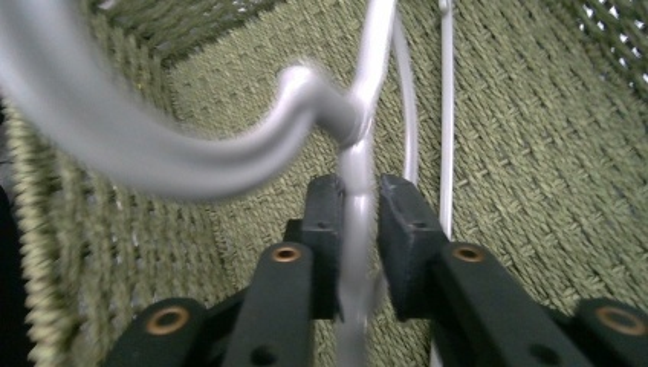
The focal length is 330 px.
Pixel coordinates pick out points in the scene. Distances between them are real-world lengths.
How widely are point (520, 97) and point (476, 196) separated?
6.5 cm

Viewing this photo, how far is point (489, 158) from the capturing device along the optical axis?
0.618 feet

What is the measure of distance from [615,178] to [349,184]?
0.537 feet

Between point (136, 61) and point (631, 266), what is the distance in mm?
305

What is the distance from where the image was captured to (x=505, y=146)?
18.8 centimetres

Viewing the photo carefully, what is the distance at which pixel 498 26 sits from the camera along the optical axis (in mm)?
203

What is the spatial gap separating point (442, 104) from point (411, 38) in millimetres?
51

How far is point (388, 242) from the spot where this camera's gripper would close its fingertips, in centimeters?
2.8

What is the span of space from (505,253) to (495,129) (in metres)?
0.070

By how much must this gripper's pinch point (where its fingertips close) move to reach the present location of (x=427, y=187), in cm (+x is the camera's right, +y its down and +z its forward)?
(5.0, -0.5, 7.9)

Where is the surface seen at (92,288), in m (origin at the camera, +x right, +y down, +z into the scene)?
(-0.079, 0.036, 0.113)

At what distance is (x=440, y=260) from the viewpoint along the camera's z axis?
0.233 feet

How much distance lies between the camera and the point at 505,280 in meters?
0.063

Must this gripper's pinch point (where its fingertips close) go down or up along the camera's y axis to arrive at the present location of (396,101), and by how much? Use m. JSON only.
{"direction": "up", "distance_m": 0.059}

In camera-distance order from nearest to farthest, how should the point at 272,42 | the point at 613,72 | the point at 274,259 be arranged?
1. the point at 274,259
2. the point at 613,72
3. the point at 272,42

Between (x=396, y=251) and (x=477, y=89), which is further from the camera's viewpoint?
(x=477, y=89)

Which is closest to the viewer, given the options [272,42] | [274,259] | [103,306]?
[274,259]

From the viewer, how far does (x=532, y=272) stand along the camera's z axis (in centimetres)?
17.1

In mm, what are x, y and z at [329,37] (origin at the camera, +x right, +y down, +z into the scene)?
(3, -101, 228)

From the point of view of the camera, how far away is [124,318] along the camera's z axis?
0.119m

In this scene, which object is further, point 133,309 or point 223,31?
point 223,31

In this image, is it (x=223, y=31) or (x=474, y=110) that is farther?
(x=223, y=31)

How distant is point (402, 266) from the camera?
7.9 centimetres

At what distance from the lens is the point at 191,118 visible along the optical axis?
0.784 ft

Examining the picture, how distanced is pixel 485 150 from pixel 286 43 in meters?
0.151

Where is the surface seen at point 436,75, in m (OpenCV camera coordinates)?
(0.069, -0.067, 0.206)

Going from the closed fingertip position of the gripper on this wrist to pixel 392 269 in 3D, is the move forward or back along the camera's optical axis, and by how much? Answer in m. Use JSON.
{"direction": "back", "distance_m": 0.028}
